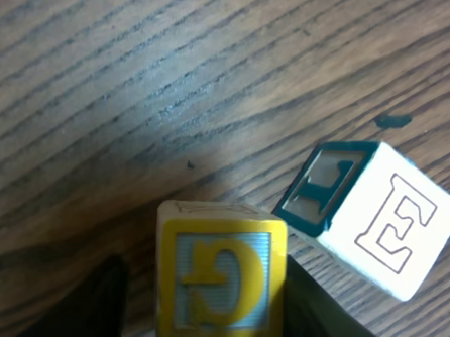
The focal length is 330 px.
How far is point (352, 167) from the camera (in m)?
0.084
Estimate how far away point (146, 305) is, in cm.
10.2
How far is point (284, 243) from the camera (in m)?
0.076
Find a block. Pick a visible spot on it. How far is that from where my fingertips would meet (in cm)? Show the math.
Where the fingertips would meet: at (190, 272), depth ≈ 9.5 cm
Block: at (368, 210), depth ≈ 7.8 cm
Forward = object depth − fingertip depth = 7.8 − 9.5 = -1.7 cm
Right of the fingertips ≈ 4.3 cm
Down from the fingertips ≈ -2.1 cm
Distance = √(forward² + right² + down²) = √((-1.7)² + 4.3² + (-2.1)²) = 5.1 cm
